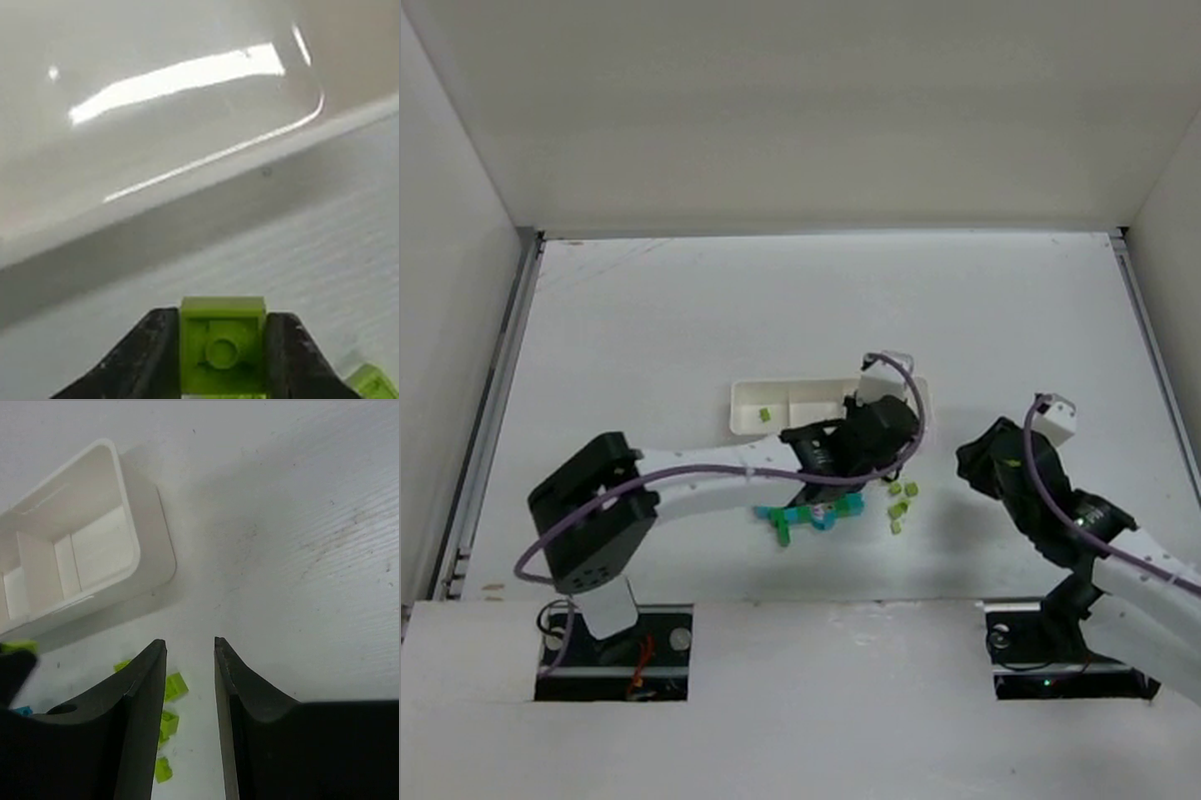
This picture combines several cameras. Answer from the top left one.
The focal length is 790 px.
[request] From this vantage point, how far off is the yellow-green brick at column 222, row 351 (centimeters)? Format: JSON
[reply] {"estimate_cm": 13.7}
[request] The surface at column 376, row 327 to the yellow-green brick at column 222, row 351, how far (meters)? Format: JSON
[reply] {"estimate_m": 0.117}
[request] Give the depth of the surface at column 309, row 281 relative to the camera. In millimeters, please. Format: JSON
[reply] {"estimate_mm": 240}
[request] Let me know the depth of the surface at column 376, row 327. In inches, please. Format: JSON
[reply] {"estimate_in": 9.5}
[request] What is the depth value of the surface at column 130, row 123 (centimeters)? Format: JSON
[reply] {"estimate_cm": 23.9}
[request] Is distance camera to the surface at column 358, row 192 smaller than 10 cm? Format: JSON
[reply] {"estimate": false}
